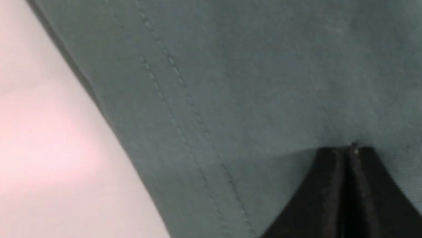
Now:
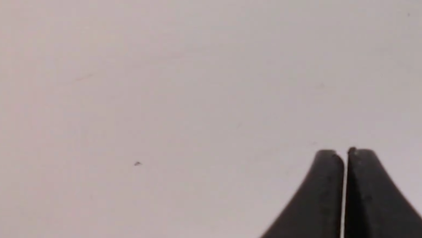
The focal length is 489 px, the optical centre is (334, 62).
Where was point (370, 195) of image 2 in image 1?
on the gripper
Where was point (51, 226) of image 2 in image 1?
out of view
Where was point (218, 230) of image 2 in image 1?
out of view
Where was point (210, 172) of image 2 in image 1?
out of view
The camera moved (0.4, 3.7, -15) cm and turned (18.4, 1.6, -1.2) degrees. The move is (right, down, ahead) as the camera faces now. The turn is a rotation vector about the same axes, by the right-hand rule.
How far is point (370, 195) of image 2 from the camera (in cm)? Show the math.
Same point in image 1: it moves with the camera, so can't triangulate
Estimated depth ~ 9.1 cm
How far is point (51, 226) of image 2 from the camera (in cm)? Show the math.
Same point in image 1: out of view, so can't triangulate
Estimated depth ~ 26.5 cm
